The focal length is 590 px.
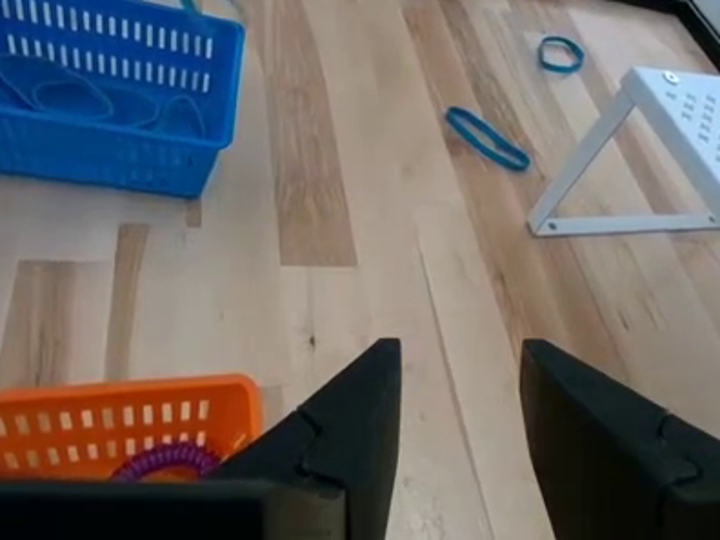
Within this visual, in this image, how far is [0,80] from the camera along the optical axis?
36.8 cm

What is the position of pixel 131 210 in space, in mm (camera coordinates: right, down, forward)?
(-128, -34, 344)

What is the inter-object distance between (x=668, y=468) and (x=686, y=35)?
0.801m

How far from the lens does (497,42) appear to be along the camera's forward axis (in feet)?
1.839

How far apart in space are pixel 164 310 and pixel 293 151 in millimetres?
146

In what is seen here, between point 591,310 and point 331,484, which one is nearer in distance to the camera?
point 331,484

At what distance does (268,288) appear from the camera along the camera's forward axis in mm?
337

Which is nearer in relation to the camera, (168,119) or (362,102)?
(168,119)

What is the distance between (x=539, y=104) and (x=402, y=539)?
39.3 cm

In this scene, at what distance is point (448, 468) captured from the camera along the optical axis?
0.301 metres

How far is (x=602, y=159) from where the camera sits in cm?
49.7

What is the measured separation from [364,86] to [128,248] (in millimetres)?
230

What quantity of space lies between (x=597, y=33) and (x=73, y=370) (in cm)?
61.1

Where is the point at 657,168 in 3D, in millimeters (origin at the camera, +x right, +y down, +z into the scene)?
(268, -92, 512)

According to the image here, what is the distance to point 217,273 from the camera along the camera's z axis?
0.334 m

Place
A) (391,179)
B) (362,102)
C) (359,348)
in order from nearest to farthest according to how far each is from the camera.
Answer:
(359,348)
(391,179)
(362,102)

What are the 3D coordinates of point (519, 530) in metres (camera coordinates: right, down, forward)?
(0.080, 0.130, 0.291)

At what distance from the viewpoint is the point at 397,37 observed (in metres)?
0.521

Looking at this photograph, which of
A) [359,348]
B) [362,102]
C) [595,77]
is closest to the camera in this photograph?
[359,348]

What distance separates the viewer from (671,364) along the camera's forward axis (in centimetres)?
38.0

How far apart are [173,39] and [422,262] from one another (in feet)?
0.686

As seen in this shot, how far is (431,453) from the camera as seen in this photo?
0.996 ft

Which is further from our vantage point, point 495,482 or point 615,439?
point 495,482
